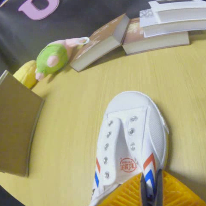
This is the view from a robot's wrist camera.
[request] What's the depth to the white canvas shoe at <131, 140>?
[reply] 15.6 cm
[request] What's the depth to the point at <70, 166>?
[reply] 25.6 cm
[request] What's the depth to the point at <200, 77>?
[reply] 20.8 cm
